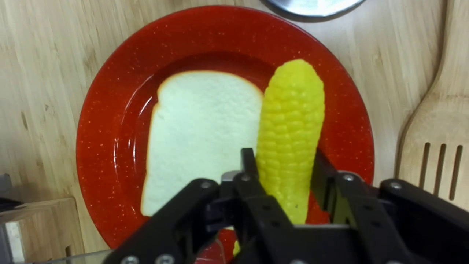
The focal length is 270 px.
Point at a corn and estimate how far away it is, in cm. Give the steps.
Position in the image: (292, 111)
Endpoints: (258, 134), (317, 145)
Apparent size = √((317 - 258)² + (145 - 134)²) = 60 px
Real size ≈ 3.3 cm
Depth = focal length · real size / apparent size = 270 · 3.3 / 60 = 14.8 cm
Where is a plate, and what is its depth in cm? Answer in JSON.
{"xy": [235, 39], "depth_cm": 22.0}
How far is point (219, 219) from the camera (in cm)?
11.9
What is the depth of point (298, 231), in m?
0.085
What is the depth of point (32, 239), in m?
0.224
